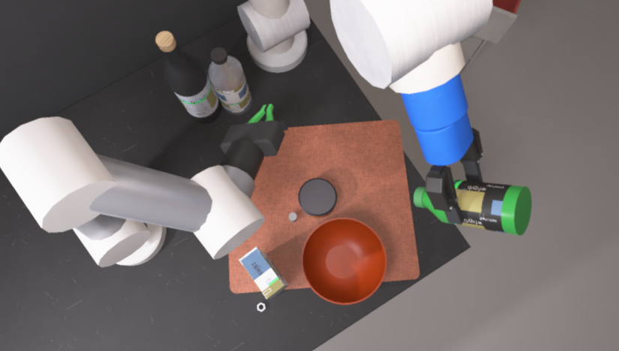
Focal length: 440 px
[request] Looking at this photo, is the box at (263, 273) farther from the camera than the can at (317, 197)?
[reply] No
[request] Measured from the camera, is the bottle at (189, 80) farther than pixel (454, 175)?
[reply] No
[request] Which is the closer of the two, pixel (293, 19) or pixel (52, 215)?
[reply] The closer one is pixel (52, 215).
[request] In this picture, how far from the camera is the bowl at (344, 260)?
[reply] The bowl at (344, 260) sits about 936 mm away.
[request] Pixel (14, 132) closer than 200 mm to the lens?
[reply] No
